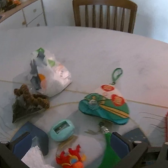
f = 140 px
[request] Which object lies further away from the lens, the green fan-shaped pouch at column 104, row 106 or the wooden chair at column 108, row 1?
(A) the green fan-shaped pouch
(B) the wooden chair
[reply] (B)
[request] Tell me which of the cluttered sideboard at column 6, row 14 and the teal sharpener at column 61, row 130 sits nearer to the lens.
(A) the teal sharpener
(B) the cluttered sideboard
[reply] (A)
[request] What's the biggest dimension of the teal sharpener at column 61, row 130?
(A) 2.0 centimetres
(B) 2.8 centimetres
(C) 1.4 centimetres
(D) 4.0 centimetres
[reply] (D)
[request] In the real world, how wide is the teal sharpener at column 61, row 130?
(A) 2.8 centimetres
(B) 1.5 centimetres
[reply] (A)
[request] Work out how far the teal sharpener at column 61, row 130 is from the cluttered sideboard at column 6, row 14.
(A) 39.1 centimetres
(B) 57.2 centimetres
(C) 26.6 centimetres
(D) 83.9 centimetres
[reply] (D)
